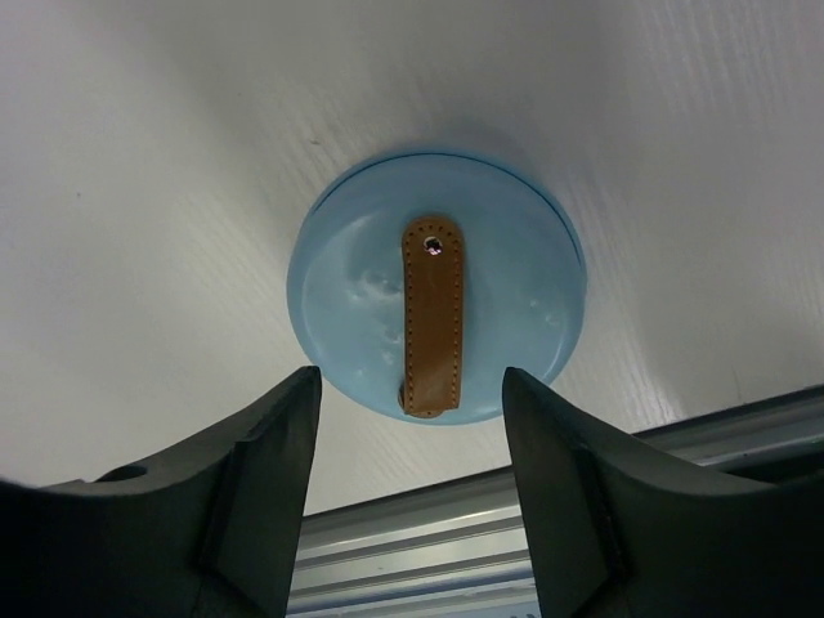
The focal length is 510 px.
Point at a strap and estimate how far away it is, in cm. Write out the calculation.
Location: (433, 238)
Edge pixels: (405, 316), (462, 316)
Size in pixels = 462 - 405 = 57 px
Actual size ~ 1.8 cm
Depth = focal length * actual size / size in pixels = 510 * 1.8 / 57 = 16.1 cm
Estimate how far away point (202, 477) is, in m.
0.073
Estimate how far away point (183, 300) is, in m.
0.212
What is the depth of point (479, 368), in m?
0.177
